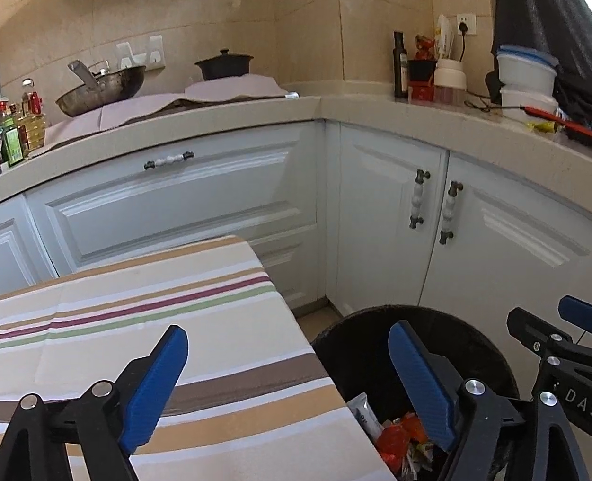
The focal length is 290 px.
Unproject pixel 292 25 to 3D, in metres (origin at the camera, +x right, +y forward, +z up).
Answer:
(-0.008, 0.913, 0.847)

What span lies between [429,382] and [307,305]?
0.997m

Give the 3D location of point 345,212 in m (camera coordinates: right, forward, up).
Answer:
(0.136, 0.796, 0.077)

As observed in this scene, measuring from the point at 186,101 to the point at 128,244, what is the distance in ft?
1.272

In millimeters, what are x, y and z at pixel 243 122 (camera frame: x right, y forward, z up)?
(-123, 644, 281)

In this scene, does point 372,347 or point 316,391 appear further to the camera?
point 372,347

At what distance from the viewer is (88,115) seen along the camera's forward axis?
60.2cm

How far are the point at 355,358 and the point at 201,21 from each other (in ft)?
4.194

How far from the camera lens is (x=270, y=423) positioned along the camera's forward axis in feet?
0.598

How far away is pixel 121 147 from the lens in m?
0.538

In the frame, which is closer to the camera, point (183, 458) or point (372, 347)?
point (183, 458)

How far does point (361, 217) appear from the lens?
732 millimetres

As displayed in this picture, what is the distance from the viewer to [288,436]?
6.81 inches

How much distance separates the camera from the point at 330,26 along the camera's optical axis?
2.405ft

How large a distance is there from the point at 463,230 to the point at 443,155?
13.6cm

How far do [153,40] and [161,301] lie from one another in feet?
3.331

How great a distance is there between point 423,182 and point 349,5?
2.120ft

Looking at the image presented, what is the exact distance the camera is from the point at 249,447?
0.541ft

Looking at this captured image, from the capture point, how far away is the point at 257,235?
82.3 centimetres

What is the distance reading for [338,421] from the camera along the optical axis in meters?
0.182

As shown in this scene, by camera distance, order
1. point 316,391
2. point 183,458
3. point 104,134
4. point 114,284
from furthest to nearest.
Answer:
point 104,134
point 114,284
point 316,391
point 183,458

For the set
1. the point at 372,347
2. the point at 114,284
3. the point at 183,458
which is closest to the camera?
the point at 183,458

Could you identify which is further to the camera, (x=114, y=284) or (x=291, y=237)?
(x=291, y=237)
